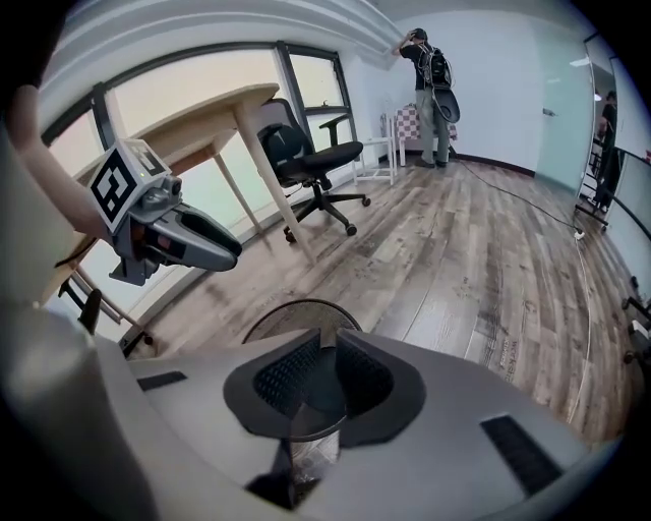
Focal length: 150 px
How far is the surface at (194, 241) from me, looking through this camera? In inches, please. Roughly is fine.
About 5 in.
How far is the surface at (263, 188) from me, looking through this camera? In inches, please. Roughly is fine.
About 57 in.
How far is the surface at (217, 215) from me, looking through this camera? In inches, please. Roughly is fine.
About 47 in.
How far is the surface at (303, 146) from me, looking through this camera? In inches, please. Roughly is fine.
About 39 in.
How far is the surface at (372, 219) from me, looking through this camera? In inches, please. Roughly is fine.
About 38 in.
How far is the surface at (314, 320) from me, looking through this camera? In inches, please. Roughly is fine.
About 21 in.
